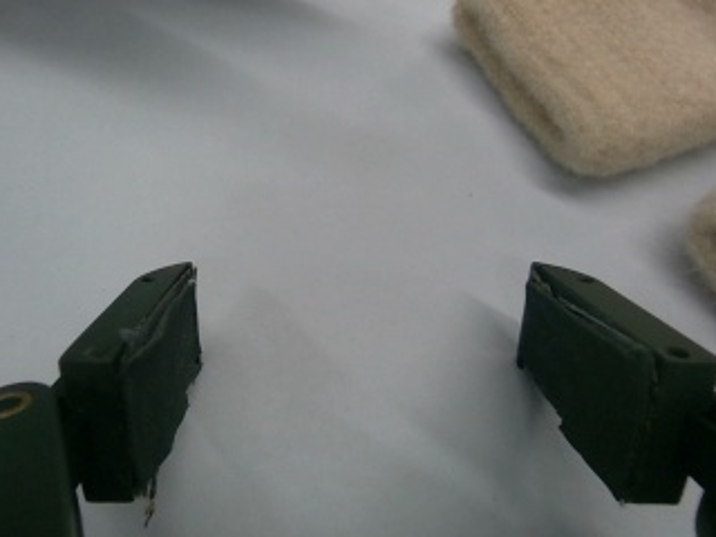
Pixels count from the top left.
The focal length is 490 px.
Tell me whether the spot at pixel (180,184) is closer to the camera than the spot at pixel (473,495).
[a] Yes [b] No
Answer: b
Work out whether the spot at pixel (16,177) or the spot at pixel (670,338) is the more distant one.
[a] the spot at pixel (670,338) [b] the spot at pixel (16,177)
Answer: b
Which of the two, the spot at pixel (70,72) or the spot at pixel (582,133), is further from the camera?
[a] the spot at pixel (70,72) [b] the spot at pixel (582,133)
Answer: a
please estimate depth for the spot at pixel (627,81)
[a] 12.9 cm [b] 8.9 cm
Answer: a
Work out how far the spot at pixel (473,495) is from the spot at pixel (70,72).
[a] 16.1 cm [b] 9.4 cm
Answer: a
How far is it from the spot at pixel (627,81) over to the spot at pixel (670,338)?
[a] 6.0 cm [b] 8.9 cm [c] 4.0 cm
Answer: b
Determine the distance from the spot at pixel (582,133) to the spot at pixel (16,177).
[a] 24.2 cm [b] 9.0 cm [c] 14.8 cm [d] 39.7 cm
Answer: c
